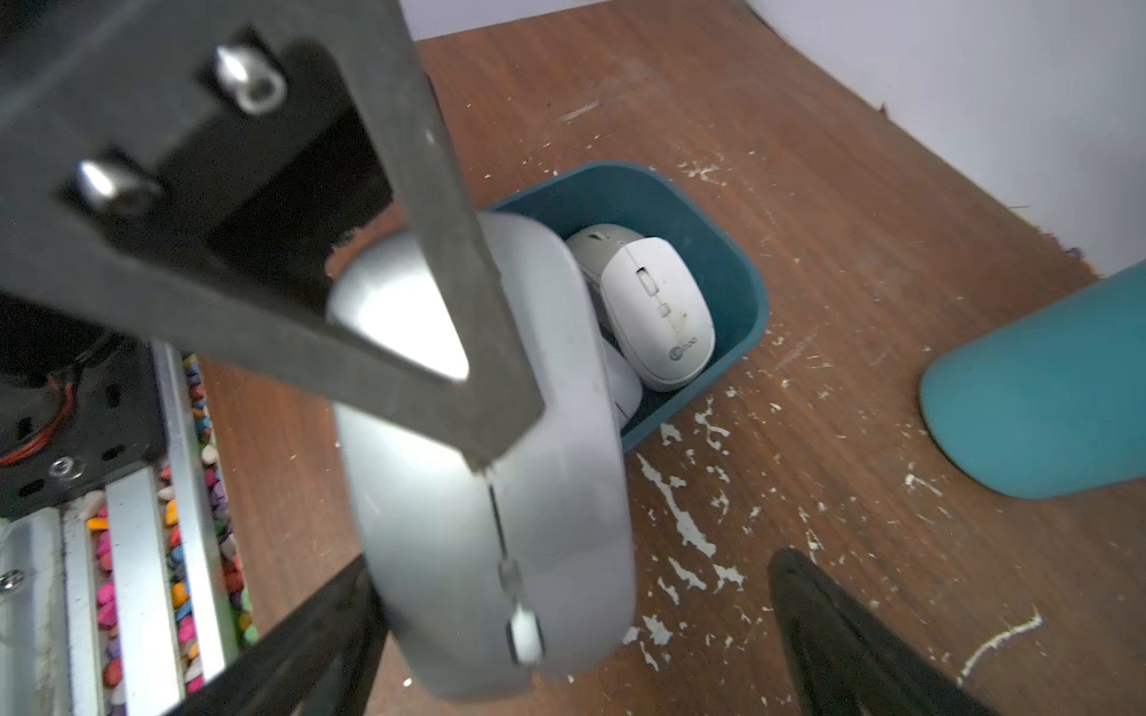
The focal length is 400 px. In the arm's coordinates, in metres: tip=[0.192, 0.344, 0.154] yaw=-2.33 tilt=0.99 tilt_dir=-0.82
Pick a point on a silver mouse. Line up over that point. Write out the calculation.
Silver mouse: at (434, 527)
Spot straight below the gripper: (576, 579)
Offset right in the image ≈ -0.030 m
Offset up in the image ≈ 0.006 m
Image right, in the arm's axes = (cos(yaw), sin(yaw)) = (cos(-2.33), sin(-2.33)) = (-0.688, -0.725)
Image up, in the arm's axes = (-sin(yaw), cos(yaw)) = (0.725, -0.688)
Move = offset right × image right + offset up × image up = -0.030 × (-0.688, -0.725) + 0.006 × (0.725, -0.688) = (0.025, 0.018) m
Goal = tip + move = (0.192, 0.344) + (0.025, 0.018) = (0.217, 0.362) m
Length of the move = √(0.025² + 0.018²) = 0.031 m
Lined up already (within 0.02 m)? 0.031 ≥ 0.02, so no
